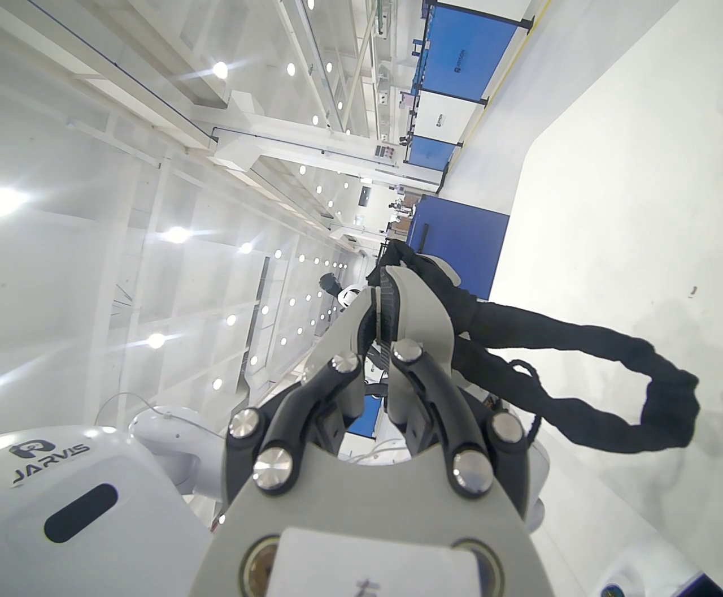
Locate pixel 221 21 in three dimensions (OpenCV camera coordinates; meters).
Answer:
(-1.697, -3.133, 3.017)

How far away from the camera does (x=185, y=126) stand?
2.818 metres

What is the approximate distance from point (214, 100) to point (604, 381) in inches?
170.38

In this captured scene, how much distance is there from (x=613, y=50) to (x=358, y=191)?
4413mm

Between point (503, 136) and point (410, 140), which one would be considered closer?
point (503, 136)

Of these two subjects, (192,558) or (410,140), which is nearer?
(192,558)

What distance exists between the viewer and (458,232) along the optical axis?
1.208 meters

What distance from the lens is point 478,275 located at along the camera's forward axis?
1.191 meters

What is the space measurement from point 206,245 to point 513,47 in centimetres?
453.0

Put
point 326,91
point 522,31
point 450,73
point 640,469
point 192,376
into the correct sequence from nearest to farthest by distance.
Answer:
point 640,469, point 522,31, point 450,73, point 192,376, point 326,91

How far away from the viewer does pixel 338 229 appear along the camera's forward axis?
5.791m

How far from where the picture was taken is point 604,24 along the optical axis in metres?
1.399

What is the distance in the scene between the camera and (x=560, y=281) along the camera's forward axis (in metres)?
0.427

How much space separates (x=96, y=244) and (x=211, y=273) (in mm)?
1553

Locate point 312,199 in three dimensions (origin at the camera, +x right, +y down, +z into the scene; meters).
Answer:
(-1.026, -1.742, 5.542)

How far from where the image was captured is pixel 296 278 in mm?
6205

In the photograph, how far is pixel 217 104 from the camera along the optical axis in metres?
3.308

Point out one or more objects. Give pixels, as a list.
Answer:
- black strap (565, 340)
